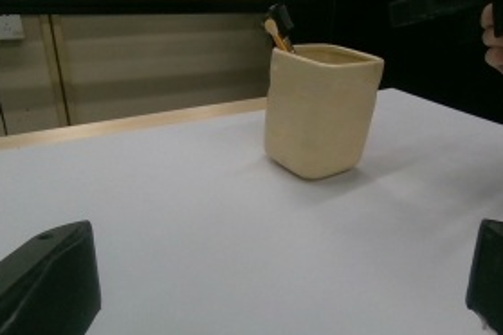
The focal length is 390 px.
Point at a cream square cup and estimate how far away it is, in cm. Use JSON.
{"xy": [327, 76], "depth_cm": 31.8}
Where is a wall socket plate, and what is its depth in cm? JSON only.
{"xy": [2, 26], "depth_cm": 119.1}
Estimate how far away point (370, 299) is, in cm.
24.8
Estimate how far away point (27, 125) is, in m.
1.369
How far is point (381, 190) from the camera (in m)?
0.372
